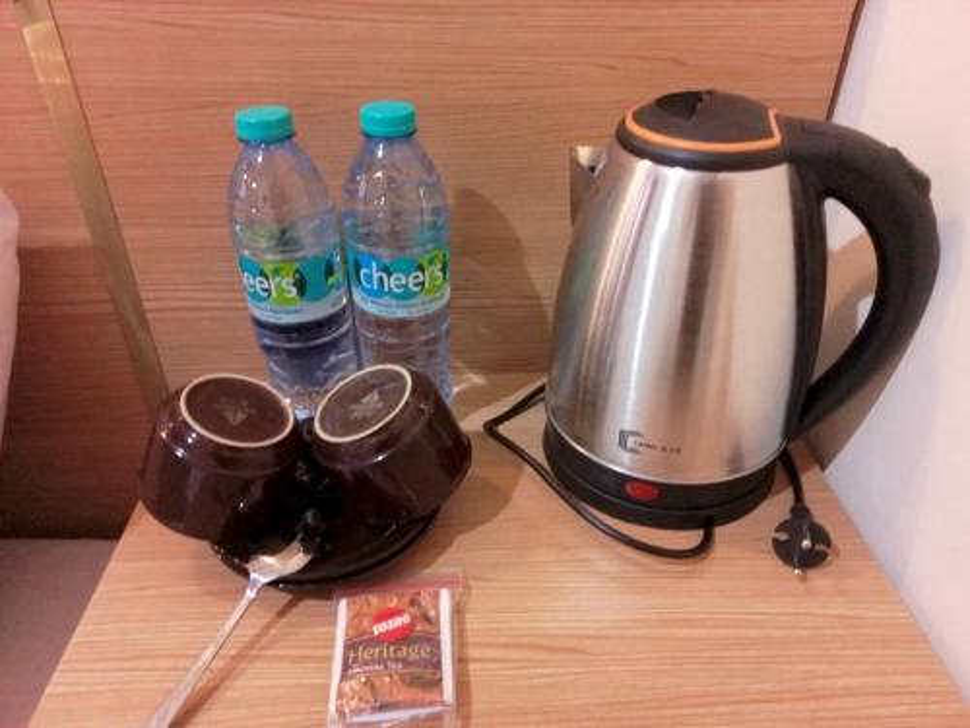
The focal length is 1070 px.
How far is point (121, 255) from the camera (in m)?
0.677
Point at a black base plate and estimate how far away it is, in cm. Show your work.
Pixel: (654, 492)
Edges: (553, 472), (753, 507)
Size in pixels = sqrt((753 - 553)^2 + (507 - 472)^2) = 203 px
True size: about 11.3 cm
Distance from the camera = focal length * true size / size in pixels = 1070 * 11.3 / 203 = 59.6 cm
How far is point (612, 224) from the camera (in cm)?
52.8
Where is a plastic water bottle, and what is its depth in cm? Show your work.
Pixel: (291, 259)
Edges: (260, 107), (311, 414)
Size in pixels = sqrt((311 - 260)^2 + (414 - 107)^2) = 311 px
True size: about 18.5 cm
Distance from the camera = focal length * true size / size in pixels = 1070 * 18.5 / 311 = 63.6 cm
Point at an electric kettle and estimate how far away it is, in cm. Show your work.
Pixel: (718, 301)
Edges: (598, 507), (823, 123)
Size in pixels = sqrt((823 - 598)^2 + (507 - 123)^2) = 445 px
True size: about 22.0 cm
Distance from the camera = focal length * true size / size in pixels = 1070 * 22.0 / 445 = 52.9 cm
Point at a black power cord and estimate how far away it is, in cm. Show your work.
Pixel: (786, 534)
Edges: (487, 433), (829, 554)
Size in pixels = sqrt((829 - 487)^2 + (554 - 433)^2) = 363 px
True size: about 19.6 cm
Distance from the camera = focal length * true size / size in pixels = 1070 * 19.6 / 363 = 57.8 cm
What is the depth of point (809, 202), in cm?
51.0
